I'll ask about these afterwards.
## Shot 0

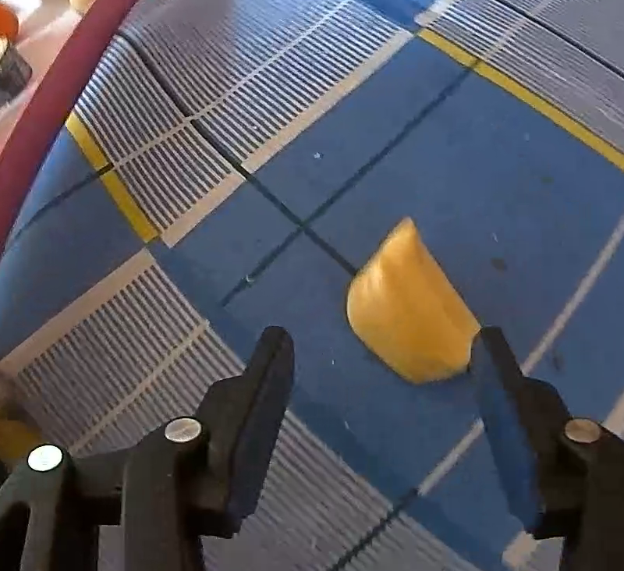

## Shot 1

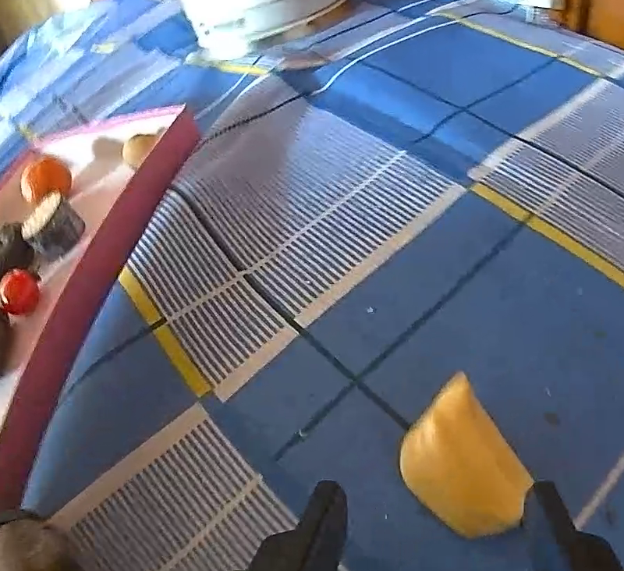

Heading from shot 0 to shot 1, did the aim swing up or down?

up

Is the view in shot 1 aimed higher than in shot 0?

yes

